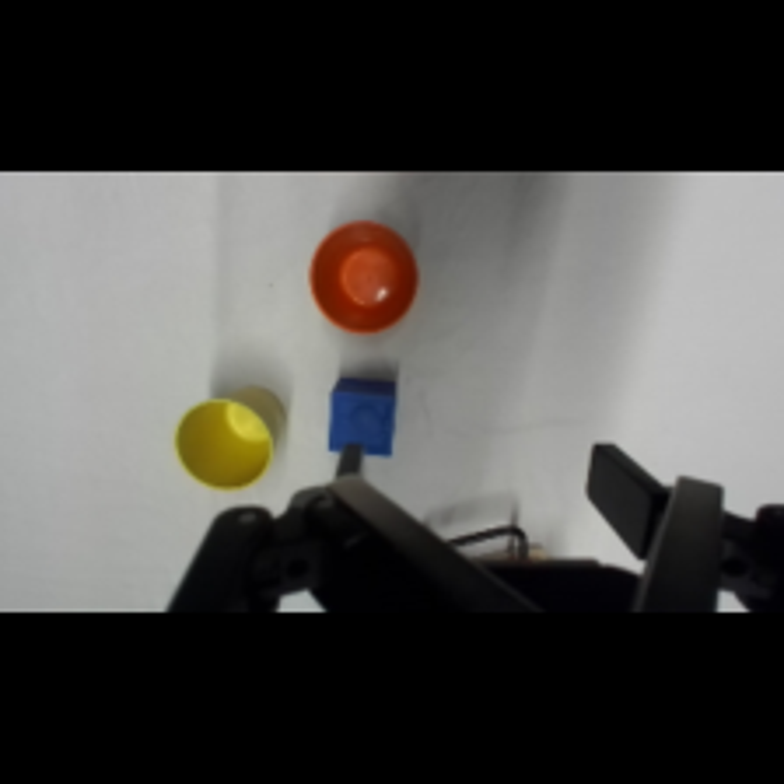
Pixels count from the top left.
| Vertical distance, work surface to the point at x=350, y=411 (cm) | 4.7 |
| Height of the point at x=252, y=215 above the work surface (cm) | 0.0 |
